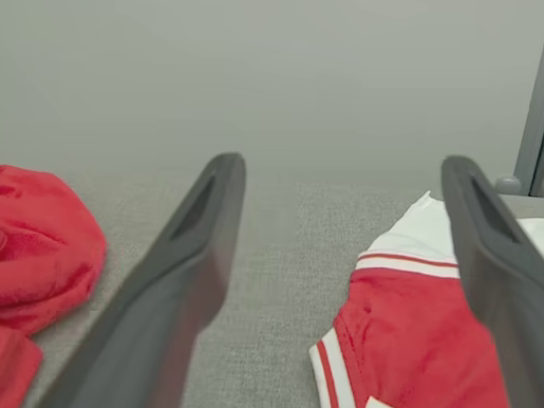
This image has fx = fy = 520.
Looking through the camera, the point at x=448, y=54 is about 24.8 in away.
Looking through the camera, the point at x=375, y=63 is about 25.8 in away.
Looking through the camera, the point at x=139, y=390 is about 2.7 in away.
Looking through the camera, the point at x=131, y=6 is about 26.5 in away.
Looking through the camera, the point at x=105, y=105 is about 29.7 in away.
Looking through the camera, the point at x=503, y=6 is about 23.1 in away.
